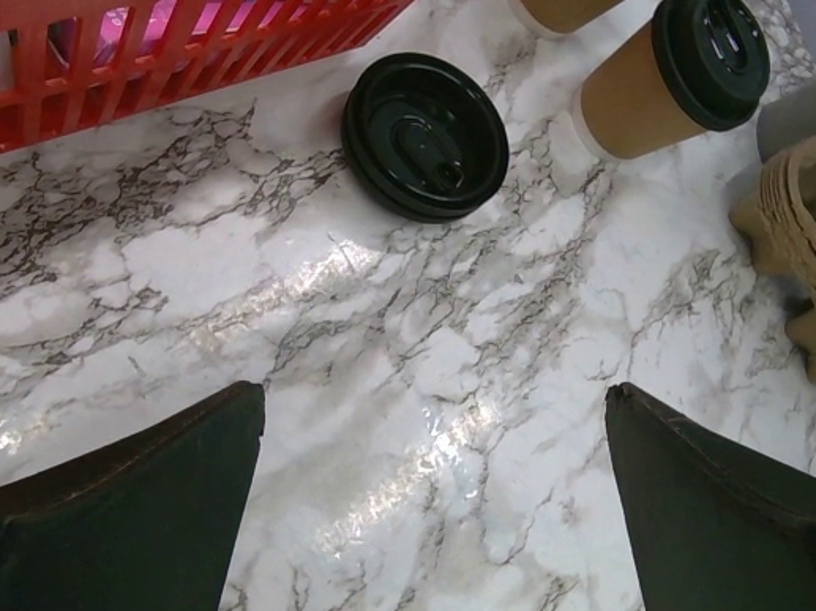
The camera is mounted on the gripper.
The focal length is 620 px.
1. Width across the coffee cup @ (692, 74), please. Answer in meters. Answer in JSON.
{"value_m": 0.077}
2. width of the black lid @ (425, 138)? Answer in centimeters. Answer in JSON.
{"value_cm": 8.7}
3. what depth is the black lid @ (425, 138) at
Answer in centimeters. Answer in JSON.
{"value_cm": 33.5}
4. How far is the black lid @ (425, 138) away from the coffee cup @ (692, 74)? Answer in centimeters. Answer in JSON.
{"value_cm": 15.3}
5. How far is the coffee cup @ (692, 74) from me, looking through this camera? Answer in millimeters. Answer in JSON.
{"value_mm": 343}
